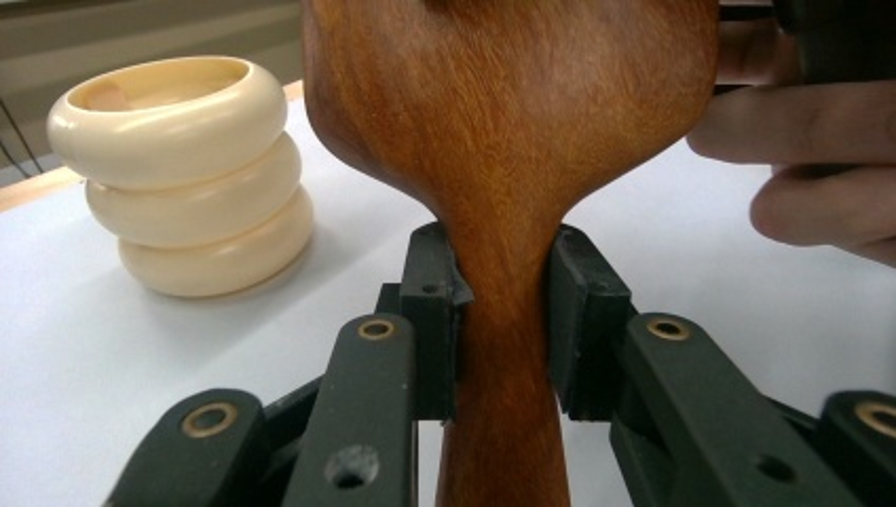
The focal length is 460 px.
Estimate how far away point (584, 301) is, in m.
0.069
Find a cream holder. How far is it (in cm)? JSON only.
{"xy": [165, 129], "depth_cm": 18.9}
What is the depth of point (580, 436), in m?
0.177
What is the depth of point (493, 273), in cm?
8.0
